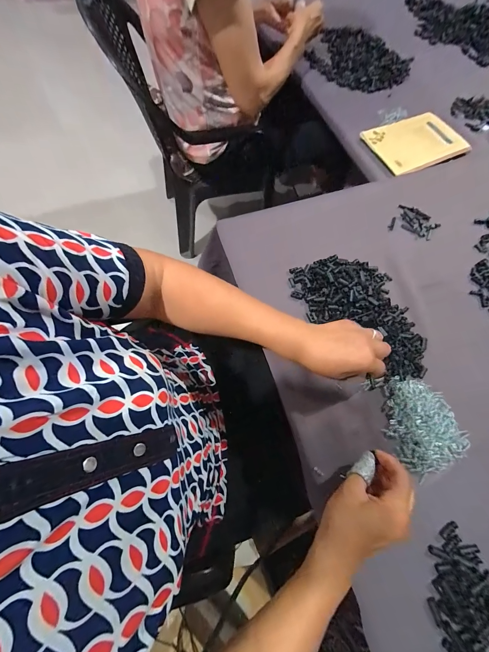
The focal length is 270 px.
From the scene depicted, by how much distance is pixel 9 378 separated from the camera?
0.574 ft

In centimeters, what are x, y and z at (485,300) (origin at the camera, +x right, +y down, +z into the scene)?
(41.6, -4.4, 46.7)

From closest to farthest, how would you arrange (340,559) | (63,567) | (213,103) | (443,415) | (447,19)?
(63,567) → (340,559) → (443,415) → (213,103) → (447,19)

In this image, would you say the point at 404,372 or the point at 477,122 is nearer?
the point at 404,372

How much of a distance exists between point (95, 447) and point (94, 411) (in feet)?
0.09

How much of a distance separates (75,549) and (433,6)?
1.60 metres

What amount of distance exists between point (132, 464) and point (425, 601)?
39.2 centimetres

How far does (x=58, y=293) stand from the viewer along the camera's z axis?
0.714 feet

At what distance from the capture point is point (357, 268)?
46.1 cm

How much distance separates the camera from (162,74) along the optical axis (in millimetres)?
614

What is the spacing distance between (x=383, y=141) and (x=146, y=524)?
2.680 ft

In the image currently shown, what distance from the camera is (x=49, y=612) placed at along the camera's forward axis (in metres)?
0.16

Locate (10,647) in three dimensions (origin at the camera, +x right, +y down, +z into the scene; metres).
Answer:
(-0.123, 0.169, 0.142)

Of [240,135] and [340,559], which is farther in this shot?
[240,135]

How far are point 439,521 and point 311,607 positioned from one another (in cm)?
21.0

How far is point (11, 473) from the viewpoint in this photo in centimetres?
16.0

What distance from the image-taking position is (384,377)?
1.341ft

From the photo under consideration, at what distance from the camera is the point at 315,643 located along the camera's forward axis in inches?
10.20

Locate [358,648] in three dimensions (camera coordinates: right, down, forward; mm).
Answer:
(261, 740, 622)

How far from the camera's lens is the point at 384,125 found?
643mm

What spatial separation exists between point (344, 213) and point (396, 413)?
14.37 inches

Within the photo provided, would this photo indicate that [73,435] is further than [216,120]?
No

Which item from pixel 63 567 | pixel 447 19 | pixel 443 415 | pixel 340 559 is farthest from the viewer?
pixel 447 19
